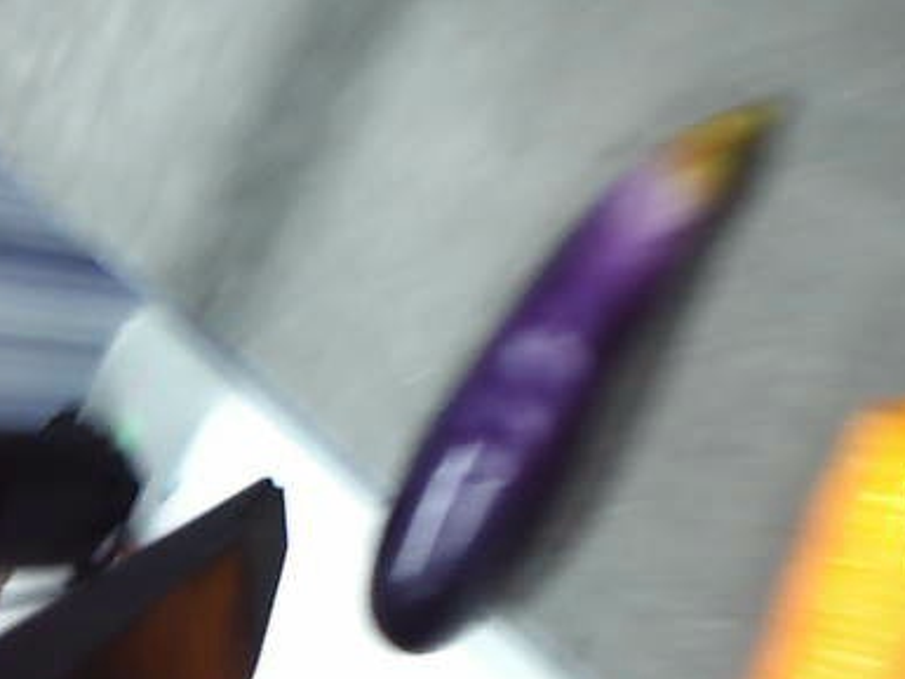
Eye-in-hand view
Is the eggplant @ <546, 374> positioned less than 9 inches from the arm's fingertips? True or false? true
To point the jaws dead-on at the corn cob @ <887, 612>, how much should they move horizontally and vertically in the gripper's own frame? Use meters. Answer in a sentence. In the gripper frame, pointing the fingers straight at the corn cob @ <887, 612> calls for a shift of 0.063 meters right and 0.087 meters down.
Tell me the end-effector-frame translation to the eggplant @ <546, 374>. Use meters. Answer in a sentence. Using the gripper's own axes, the move from the fingertips to the eggplant @ <546, 374> is 0.016 meters left, 0.072 meters down and 0.169 meters forward.
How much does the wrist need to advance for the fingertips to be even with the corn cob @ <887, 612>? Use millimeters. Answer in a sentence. The forward offset of the corn cob @ <887, 612> from the gripper's fingertips along the gripper's pointing direction is 86 millimeters.
